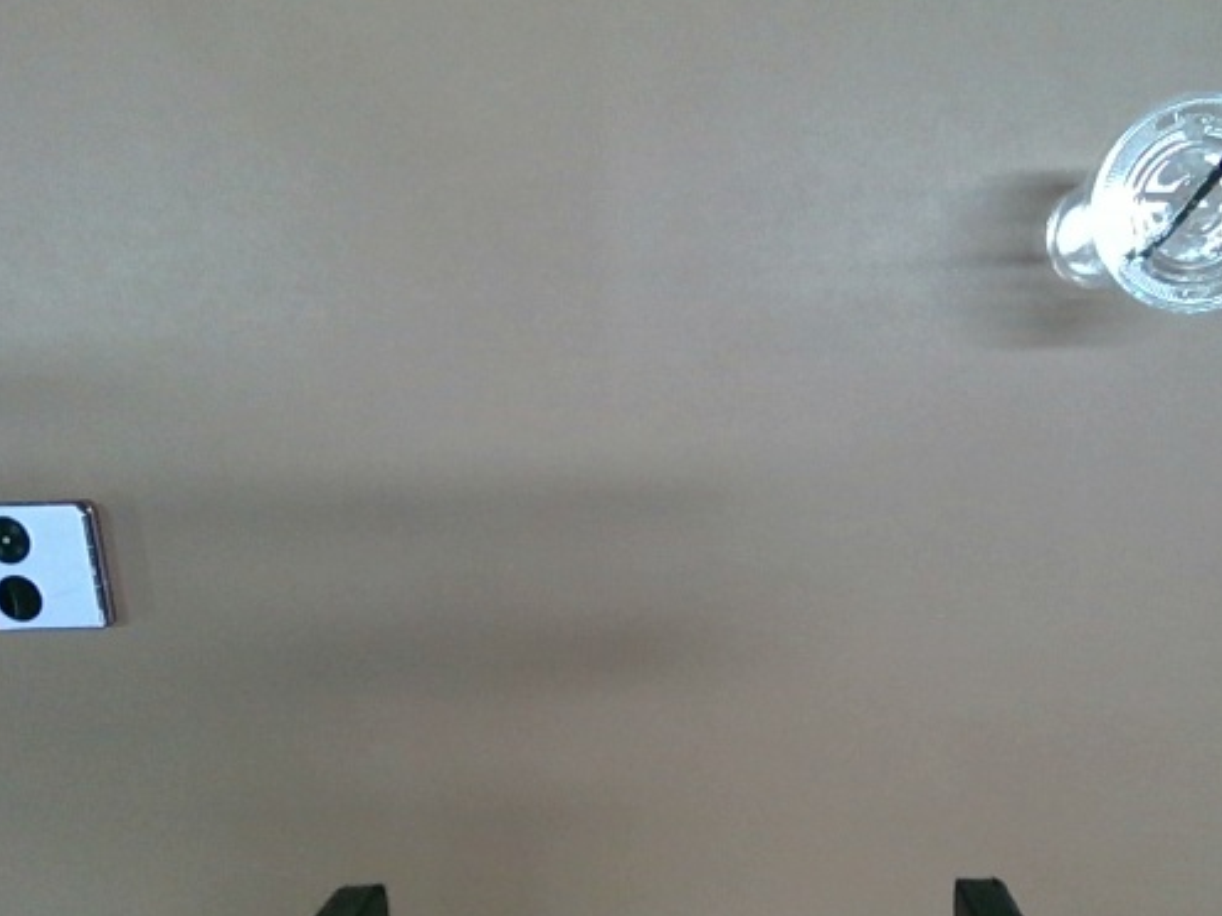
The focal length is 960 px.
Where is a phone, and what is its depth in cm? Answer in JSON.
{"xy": [43, 569], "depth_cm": 62.4}
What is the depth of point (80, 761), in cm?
67.3
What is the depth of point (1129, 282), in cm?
45.1
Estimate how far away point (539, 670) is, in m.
0.647
